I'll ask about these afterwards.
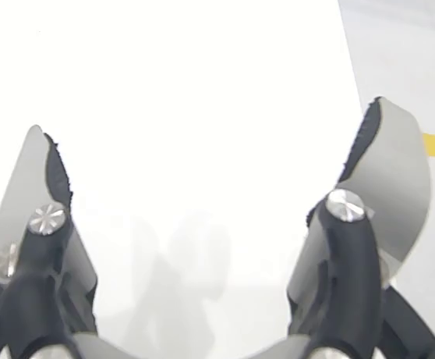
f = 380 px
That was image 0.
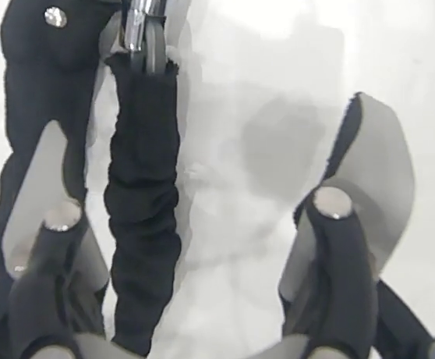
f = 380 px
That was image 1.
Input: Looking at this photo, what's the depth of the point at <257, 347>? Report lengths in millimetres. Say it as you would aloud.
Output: Two hundred twenty-four millimetres.
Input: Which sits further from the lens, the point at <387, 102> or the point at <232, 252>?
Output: The point at <232, 252>.
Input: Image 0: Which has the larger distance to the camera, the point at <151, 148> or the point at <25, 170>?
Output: The point at <151, 148>.
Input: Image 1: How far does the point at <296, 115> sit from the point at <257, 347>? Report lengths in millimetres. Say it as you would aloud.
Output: One hundred forty-six millimetres.
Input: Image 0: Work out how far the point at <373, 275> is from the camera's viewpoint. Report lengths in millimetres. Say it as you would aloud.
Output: Seventy-seven millimetres.
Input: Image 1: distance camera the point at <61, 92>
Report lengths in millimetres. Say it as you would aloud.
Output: One hundred twenty-two millimetres.
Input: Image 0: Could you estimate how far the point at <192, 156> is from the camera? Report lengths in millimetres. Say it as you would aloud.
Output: Two hundred forty-seven millimetres.
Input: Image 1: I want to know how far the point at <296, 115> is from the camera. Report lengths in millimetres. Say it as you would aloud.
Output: One hundred thirty-eight millimetres.
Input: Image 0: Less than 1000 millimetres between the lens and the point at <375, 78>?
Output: No.
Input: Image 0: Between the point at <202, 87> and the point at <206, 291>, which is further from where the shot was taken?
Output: The point at <202, 87>.
